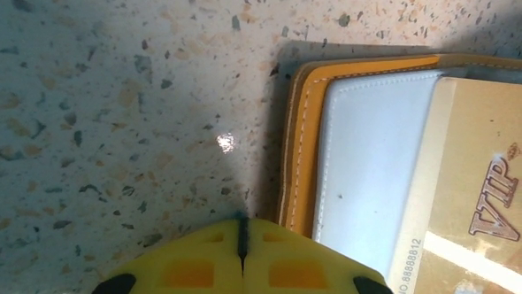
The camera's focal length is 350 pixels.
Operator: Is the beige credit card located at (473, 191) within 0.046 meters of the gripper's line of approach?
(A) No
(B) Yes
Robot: (A)
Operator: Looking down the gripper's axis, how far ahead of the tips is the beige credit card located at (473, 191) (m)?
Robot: 0.019 meters.
